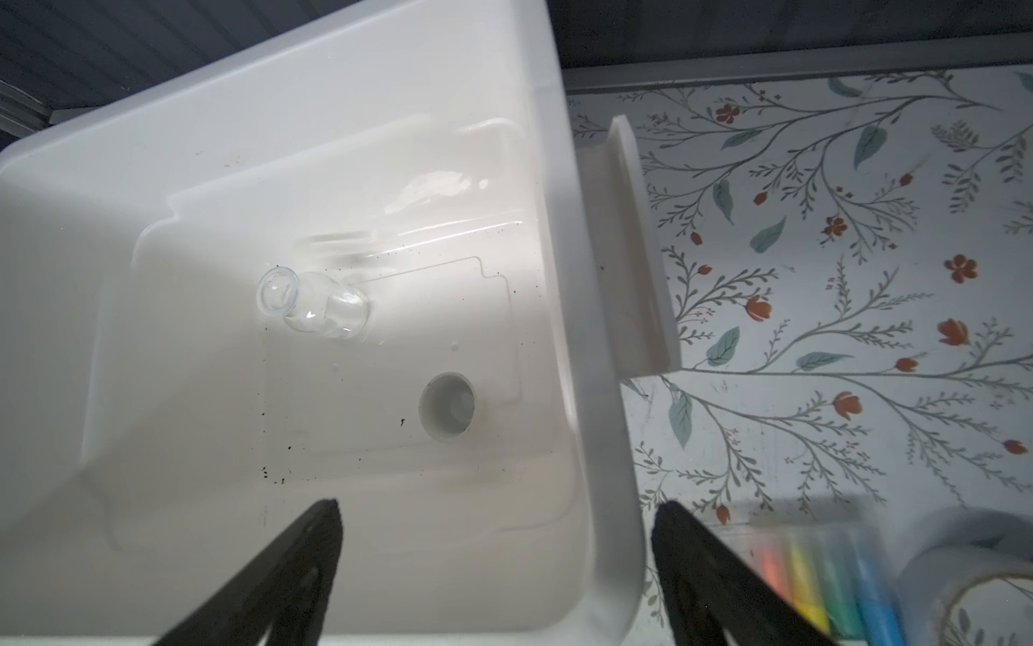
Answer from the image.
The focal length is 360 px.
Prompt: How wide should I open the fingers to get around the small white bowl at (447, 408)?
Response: Somewhere near 1.8 inches.

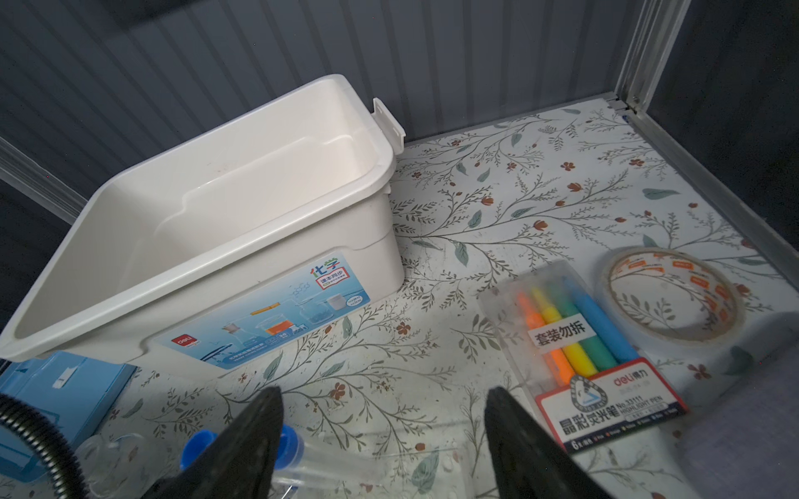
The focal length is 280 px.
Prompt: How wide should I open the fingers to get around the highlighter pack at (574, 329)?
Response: Somewhere near 3.8 inches.

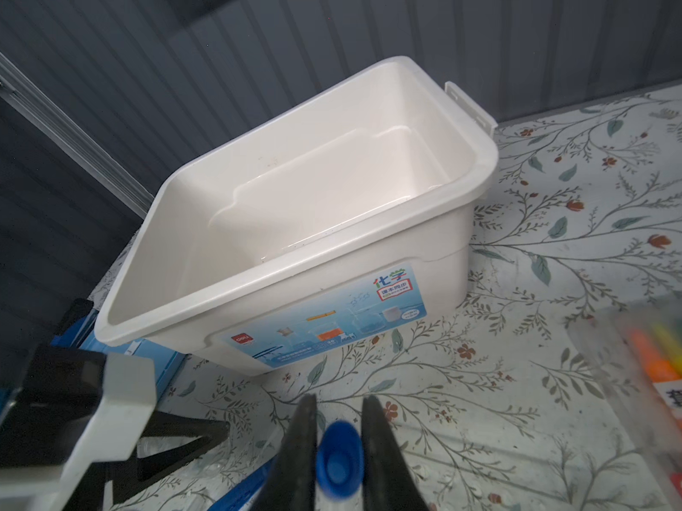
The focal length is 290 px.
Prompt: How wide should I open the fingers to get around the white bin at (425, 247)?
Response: Somewhere near 11.7 inches.

